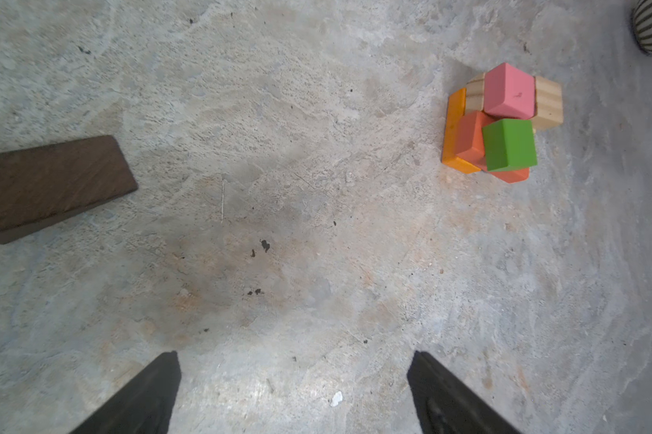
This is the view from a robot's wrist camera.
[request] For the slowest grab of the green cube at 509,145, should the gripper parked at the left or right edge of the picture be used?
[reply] left
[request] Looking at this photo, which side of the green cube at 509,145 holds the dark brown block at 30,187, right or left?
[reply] left
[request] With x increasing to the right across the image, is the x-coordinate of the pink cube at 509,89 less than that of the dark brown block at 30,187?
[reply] no
